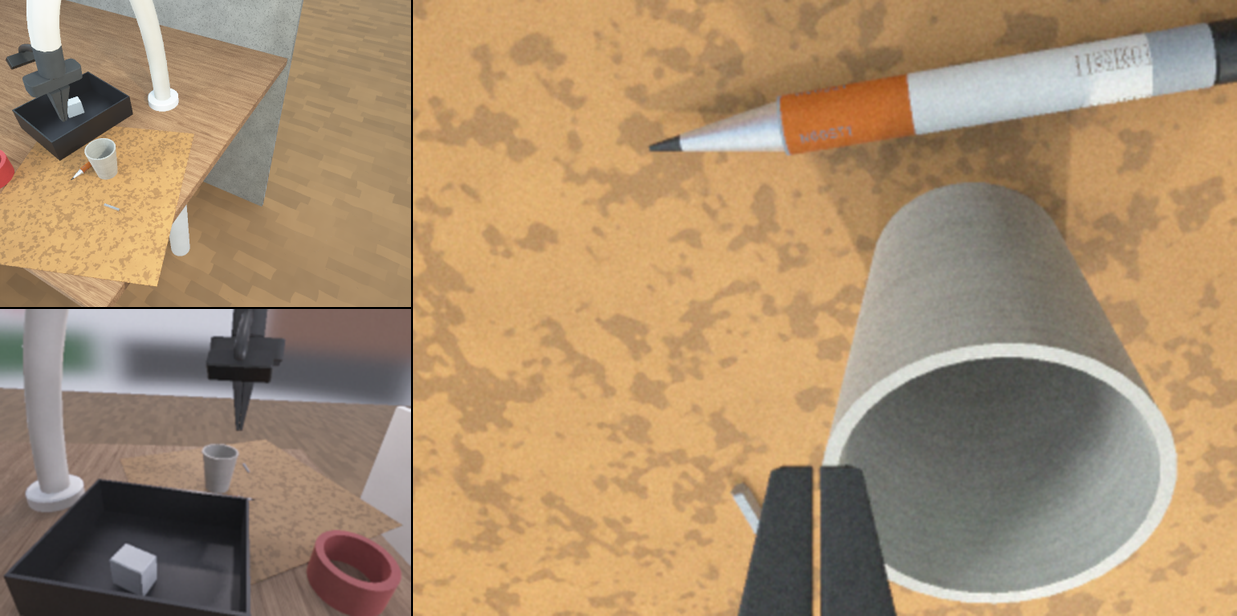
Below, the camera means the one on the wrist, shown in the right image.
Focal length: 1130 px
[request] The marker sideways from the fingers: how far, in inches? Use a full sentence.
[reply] Measured left/right from the fingertips, the marker sits 1.6 in right.
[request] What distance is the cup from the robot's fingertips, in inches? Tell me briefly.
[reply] Straight-line range from the fingertips to the cup: 5.8 in.
